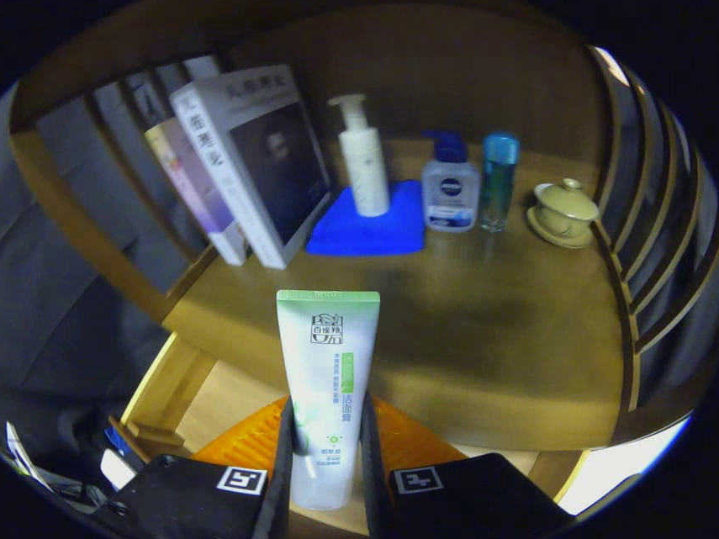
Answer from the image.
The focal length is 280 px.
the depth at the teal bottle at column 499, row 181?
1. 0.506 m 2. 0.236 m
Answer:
2
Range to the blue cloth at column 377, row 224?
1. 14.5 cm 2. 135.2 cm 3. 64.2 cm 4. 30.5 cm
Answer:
4
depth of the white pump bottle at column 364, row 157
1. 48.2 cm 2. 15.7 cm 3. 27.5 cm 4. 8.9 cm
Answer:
3
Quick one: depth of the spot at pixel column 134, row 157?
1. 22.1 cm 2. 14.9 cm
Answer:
1
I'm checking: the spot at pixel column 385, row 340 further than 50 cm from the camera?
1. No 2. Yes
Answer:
1
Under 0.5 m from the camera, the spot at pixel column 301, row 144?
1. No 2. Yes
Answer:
2
